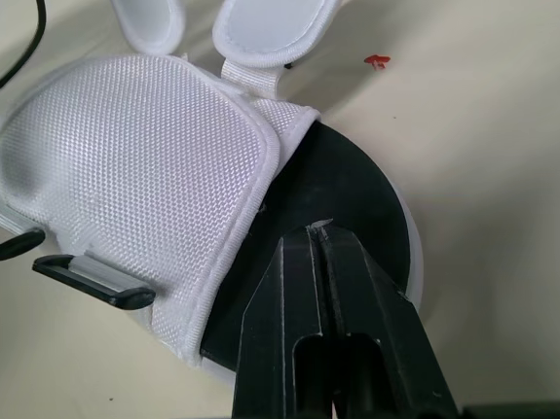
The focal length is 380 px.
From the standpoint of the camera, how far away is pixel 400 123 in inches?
5.83

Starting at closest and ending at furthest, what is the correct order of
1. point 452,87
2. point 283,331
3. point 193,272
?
point 283,331 < point 193,272 < point 452,87

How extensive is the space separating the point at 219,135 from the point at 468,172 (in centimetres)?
8.4

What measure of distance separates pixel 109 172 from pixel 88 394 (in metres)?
0.074

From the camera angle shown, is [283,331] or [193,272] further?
[193,272]

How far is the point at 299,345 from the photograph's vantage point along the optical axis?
0.197 ft

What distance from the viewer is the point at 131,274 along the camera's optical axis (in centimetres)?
10.8

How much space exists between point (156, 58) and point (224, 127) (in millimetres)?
42

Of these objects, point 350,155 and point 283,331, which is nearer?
point 283,331

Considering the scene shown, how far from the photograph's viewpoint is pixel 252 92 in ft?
0.468

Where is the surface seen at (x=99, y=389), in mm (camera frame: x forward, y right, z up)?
(127, -60, -60)

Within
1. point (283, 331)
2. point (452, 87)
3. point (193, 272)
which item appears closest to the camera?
point (283, 331)

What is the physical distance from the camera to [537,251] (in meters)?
0.107

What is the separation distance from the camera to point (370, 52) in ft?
0.584

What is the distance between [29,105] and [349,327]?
0.419 ft

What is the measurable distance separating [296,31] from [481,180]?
81 mm

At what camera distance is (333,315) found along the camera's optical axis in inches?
2.57

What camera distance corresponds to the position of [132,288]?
100 mm

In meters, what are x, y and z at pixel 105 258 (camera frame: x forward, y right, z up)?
(0.111, -0.051, -0.014)

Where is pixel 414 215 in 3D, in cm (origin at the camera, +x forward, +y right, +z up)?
(12.4, 4.4, -0.2)

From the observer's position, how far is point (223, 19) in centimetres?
14.2

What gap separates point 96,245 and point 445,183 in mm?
113

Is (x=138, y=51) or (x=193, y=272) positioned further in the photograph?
(x=138, y=51)
